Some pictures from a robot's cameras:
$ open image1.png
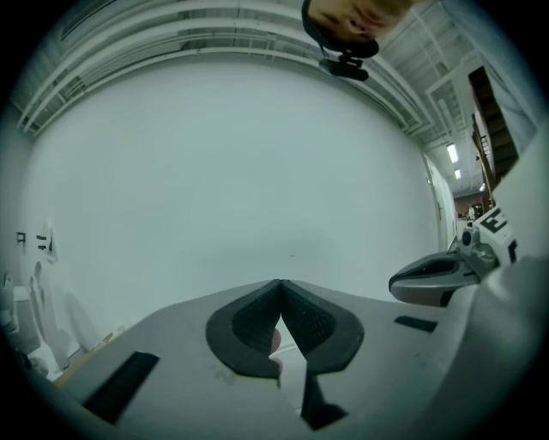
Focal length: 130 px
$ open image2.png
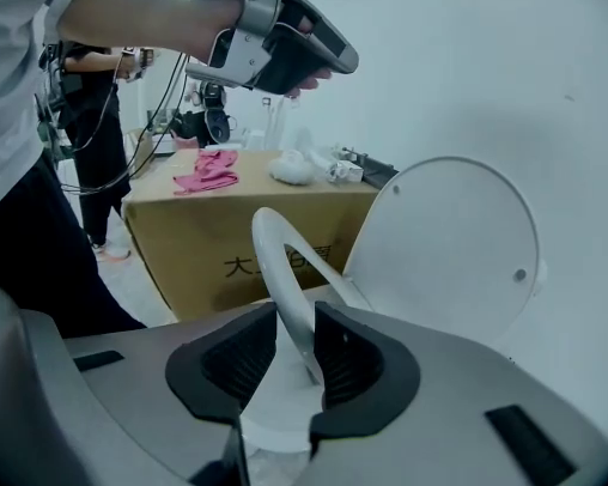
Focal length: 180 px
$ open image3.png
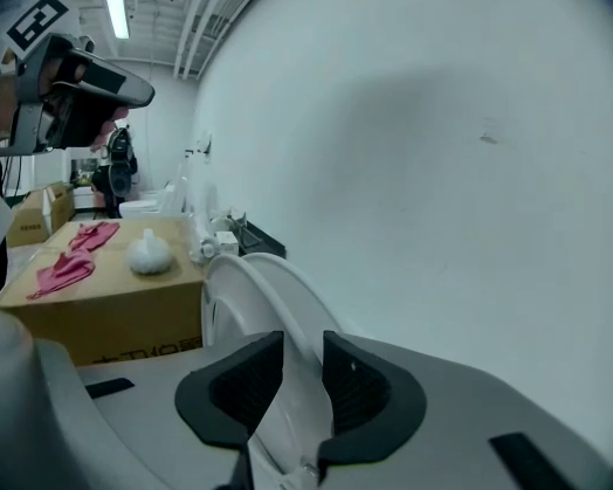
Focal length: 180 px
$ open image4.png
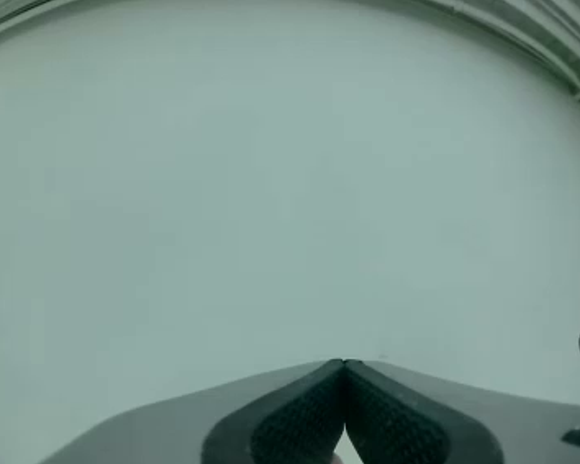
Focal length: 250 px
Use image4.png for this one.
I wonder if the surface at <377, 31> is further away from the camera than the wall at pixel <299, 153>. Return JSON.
{"result": true}
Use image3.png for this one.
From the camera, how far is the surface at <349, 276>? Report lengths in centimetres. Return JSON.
{"result_cm": 37.8}
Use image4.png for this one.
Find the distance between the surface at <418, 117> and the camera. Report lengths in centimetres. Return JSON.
{"result_cm": 70.9}
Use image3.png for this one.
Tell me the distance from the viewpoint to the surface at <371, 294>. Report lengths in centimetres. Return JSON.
{"result_cm": 33.9}
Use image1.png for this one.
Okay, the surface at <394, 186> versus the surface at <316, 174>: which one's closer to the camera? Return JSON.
{"result": "surface at <316, 174>"}
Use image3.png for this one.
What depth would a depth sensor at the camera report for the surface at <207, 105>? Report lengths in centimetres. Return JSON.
{"result_cm": 149.0}
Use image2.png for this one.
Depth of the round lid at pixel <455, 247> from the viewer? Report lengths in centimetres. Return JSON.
{"result_cm": 26.9}
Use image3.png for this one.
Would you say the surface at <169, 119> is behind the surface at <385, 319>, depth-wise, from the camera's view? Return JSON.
{"result": true}
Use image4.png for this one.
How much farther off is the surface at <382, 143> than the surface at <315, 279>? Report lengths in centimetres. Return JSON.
{"result_cm": 11.5}
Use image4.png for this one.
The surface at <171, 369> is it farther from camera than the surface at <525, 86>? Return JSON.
{"result": false}
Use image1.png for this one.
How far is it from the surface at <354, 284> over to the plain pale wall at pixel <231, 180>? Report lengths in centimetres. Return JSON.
{"result_cm": 83.8}
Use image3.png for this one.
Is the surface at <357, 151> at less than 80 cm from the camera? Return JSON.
{"result": true}
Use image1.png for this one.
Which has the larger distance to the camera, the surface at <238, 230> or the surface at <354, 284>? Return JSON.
{"result": "surface at <354, 284>"}
